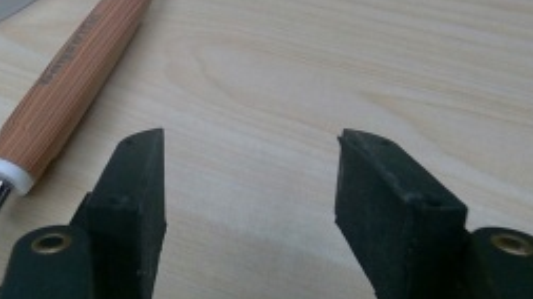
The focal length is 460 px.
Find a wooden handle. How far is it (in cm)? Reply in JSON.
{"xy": [41, 125], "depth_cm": 15.0}
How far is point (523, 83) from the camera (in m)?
0.18
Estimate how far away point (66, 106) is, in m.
0.16
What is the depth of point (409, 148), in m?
0.16
